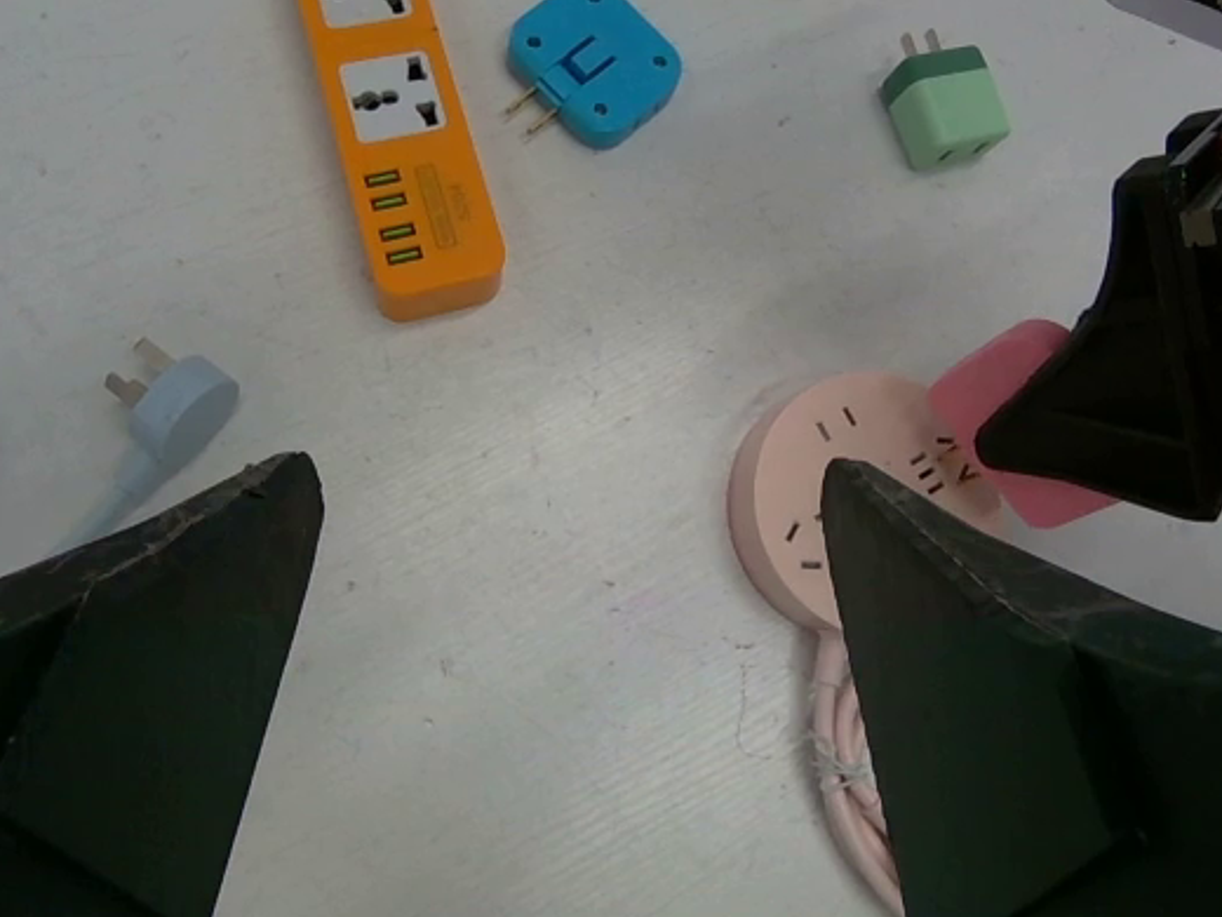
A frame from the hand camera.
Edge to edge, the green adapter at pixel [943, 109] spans 5 cm.
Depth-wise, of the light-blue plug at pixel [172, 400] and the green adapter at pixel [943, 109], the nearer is the light-blue plug.
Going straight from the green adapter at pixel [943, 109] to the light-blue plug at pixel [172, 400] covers 33 cm.
